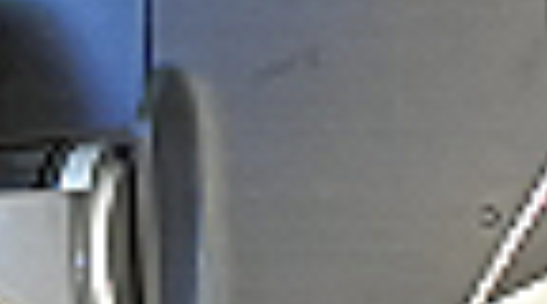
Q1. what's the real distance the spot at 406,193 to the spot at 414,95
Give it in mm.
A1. 56 millimetres

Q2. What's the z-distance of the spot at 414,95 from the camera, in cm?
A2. 41.2 centimetres

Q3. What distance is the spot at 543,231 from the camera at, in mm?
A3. 411 millimetres

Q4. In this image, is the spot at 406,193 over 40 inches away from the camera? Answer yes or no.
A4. no

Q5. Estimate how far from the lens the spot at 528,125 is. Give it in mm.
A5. 407 millimetres

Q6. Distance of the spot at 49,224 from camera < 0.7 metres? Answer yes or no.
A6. yes

